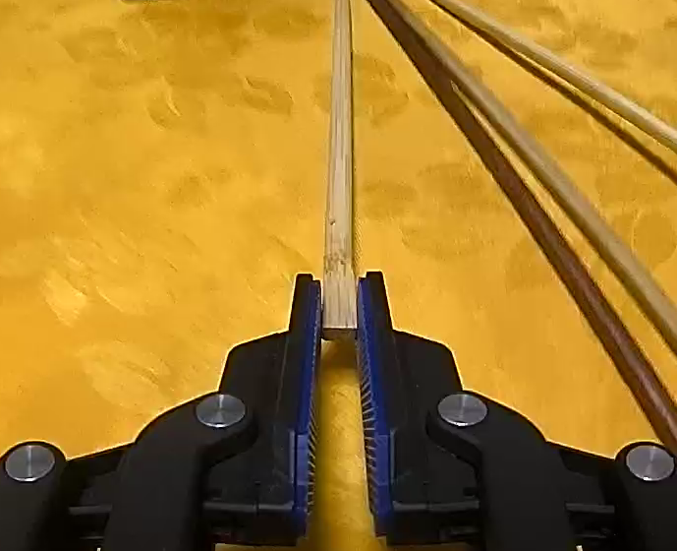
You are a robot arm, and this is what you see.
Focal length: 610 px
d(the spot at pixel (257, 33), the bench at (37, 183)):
10.9 centimetres
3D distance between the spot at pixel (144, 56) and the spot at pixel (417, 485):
20.8 centimetres
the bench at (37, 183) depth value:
18.3 centimetres
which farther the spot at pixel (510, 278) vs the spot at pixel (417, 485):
the spot at pixel (510, 278)
